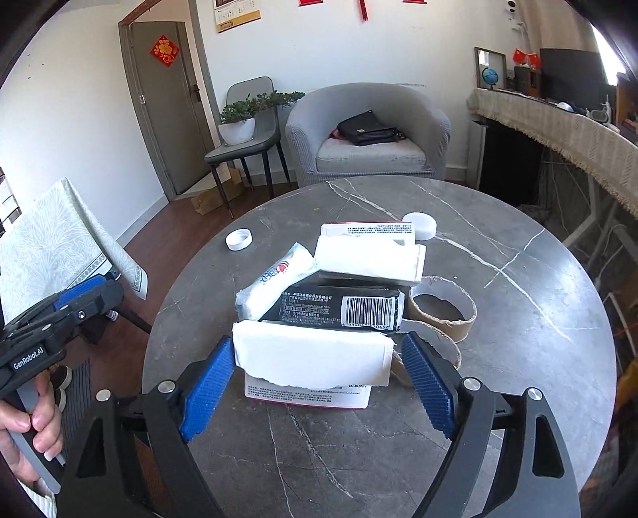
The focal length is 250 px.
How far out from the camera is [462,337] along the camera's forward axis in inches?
5.88

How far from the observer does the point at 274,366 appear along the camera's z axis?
0.357 ft

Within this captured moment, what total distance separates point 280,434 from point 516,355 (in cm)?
17.4

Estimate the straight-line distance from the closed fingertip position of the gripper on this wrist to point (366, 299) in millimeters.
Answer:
32

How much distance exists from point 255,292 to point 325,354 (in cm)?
5.1

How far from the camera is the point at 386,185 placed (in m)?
0.341

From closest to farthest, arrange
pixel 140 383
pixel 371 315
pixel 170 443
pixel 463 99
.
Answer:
pixel 170 443, pixel 371 315, pixel 140 383, pixel 463 99

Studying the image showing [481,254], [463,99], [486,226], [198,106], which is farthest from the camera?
[198,106]

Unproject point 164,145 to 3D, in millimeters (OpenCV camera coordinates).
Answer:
(-1479, -1187, 1787)

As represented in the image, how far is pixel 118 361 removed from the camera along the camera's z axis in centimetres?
75.2

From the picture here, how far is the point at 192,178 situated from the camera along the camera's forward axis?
223.5 cm

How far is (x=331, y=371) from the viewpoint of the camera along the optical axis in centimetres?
10.6

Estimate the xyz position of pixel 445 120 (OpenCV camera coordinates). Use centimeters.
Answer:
(50.9, -59.7, 75.3)

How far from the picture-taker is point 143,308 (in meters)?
0.978

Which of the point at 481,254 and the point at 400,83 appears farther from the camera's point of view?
the point at 400,83

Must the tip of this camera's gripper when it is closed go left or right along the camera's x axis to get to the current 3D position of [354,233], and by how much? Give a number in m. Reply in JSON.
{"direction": "right", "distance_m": 0.025}

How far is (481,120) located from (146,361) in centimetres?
174.1

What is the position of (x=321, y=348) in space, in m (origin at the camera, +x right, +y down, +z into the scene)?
(0.002, 0.036, 0.107)

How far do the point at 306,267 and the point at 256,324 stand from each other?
0.051 m

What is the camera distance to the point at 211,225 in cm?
145.6

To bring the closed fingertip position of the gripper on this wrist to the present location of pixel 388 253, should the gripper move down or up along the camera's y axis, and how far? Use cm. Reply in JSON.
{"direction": "up", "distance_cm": 4.7}

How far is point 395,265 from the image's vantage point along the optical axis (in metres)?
0.152

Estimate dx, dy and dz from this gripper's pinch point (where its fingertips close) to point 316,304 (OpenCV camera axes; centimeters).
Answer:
(-0.2, -1.7, 0.6)

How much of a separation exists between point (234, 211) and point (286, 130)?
794 millimetres

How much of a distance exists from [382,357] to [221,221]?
154.0cm

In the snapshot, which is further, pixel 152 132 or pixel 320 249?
pixel 152 132

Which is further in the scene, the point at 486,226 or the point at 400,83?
the point at 400,83
